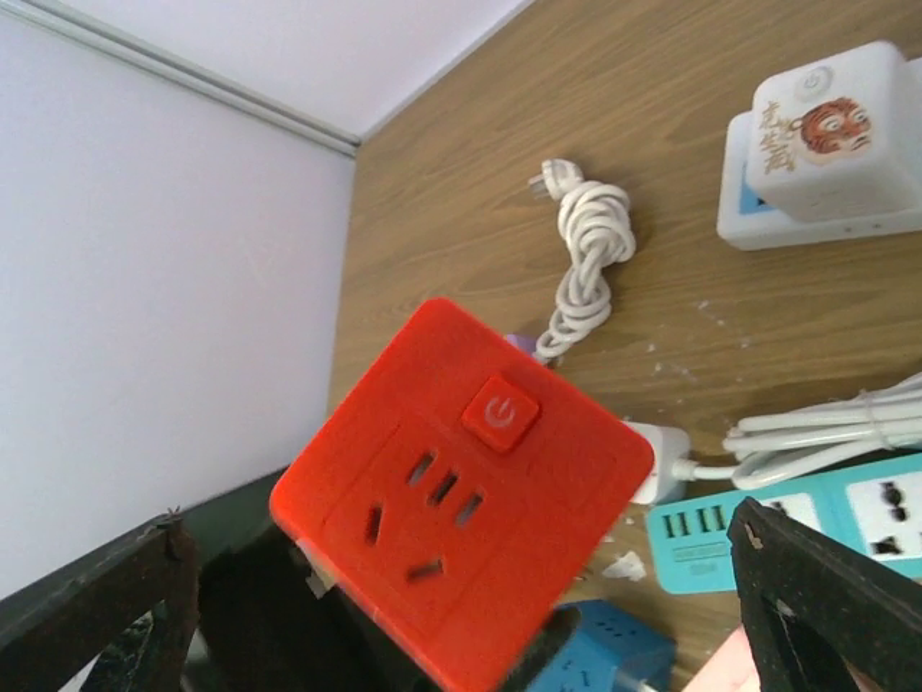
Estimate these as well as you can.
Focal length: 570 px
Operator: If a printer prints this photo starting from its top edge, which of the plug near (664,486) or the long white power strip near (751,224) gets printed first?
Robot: the long white power strip
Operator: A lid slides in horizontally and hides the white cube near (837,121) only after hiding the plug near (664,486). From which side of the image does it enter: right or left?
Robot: left
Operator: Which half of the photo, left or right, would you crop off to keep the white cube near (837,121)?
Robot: left
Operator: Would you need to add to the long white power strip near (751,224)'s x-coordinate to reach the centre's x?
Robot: no
